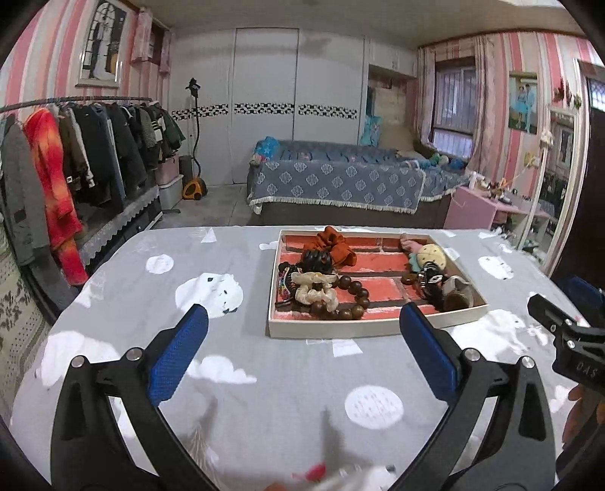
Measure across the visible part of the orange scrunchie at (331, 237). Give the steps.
Physical size ≈ 8.6 cm
Opposite edges: (315, 237), (356, 259)
Size in the image = √((356 - 315)² + (259 - 237)²) = 47 px
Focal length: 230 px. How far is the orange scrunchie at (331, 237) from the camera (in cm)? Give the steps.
Distance = focal length · physical size / size in the image = 230 · 8.6 / 47 = 42.1 cm
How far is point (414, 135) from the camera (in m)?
3.219
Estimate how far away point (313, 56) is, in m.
2.645
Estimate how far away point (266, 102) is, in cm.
295.0
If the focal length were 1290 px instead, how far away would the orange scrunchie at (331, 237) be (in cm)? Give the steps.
Distance = focal length · physical size / size in the image = 1290 · 8.6 / 47 = 236.0 cm
